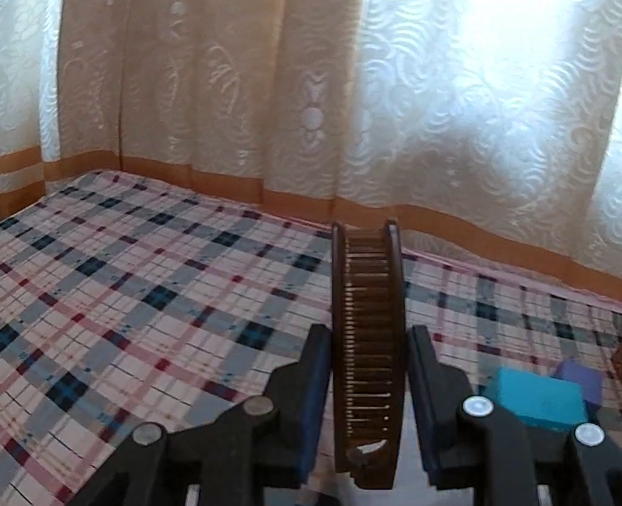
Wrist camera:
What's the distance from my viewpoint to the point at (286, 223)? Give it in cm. 39.2 centimetres.
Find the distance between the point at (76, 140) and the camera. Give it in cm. 44.2 centimetres.
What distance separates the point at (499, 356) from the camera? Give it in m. 0.252 metres.
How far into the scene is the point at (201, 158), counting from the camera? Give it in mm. 423 millimetres.
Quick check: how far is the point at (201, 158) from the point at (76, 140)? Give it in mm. 217 millimetres.
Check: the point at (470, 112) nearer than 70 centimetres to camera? Yes.
